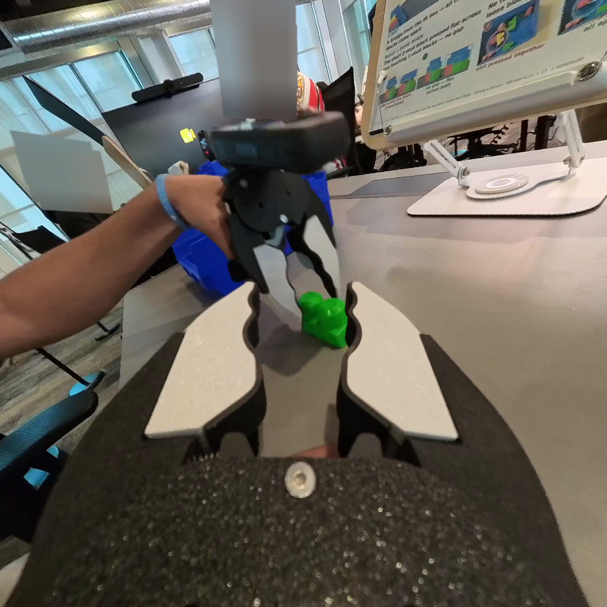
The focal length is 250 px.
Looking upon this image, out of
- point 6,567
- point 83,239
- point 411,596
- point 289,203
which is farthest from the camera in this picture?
point 6,567

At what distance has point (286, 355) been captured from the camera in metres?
0.26

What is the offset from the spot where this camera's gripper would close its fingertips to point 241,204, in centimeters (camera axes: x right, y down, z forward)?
(-4.9, -6.9, 5.9)

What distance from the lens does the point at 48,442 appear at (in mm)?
365

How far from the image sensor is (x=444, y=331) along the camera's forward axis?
0.22 m

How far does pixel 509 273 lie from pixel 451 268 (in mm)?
52

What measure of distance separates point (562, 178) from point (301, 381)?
1.419ft

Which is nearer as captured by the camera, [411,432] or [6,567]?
[411,432]

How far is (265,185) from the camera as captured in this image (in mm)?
211

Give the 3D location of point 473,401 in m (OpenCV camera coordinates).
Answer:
(0.046, 0.027, 0.069)

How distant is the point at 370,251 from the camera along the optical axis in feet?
1.24

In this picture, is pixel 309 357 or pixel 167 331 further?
pixel 167 331

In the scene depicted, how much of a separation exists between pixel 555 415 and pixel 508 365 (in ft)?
0.12

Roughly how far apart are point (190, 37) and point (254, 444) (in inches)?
233.49

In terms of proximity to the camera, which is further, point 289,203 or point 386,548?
point 289,203

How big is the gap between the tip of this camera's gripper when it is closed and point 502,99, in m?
0.28

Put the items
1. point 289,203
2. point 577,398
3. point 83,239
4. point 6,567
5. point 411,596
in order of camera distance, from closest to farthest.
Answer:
point 411,596 < point 577,398 < point 289,203 < point 83,239 < point 6,567

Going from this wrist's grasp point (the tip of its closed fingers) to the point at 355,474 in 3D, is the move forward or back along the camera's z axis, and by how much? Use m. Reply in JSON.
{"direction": "back", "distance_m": 0.093}

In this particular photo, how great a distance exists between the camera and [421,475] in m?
0.05

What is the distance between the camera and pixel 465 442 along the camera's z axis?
6.0 cm

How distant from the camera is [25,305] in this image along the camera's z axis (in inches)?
11.28

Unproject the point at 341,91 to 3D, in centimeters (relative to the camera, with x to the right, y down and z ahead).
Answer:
(20.1, -111.5, 134.1)

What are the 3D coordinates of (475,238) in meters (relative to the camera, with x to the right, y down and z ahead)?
(0.209, -0.078, 0.309)

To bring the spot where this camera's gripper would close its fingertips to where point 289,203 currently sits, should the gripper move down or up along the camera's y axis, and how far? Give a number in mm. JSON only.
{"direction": "up", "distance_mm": 79}

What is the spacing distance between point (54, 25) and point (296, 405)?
502.9cm

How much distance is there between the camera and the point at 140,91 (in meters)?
2.92

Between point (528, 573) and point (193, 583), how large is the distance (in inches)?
2.00
